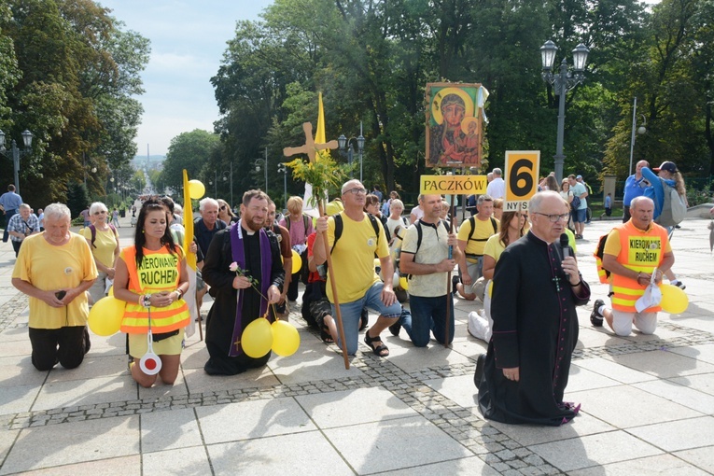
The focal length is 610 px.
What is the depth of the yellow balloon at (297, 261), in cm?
779.5
